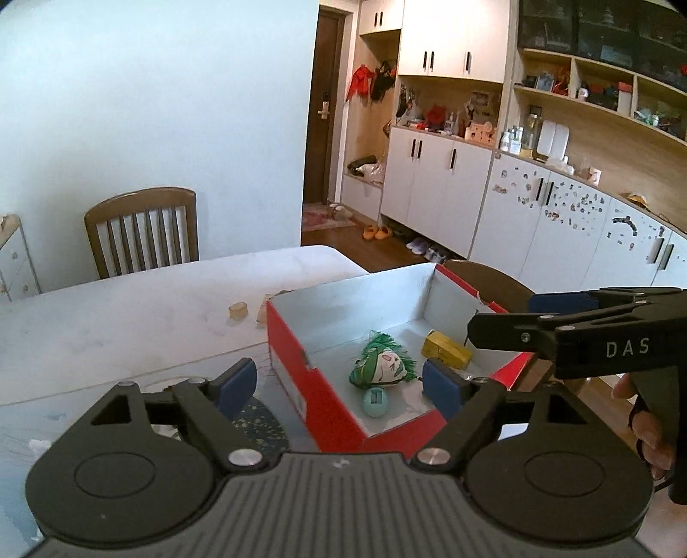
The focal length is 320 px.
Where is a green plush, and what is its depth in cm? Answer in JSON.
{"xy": [385, 363], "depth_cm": 38.9}
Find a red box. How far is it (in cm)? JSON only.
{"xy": [318, 328], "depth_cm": 43.2}
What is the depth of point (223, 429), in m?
0.070
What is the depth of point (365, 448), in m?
0.230
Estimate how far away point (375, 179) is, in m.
2.828
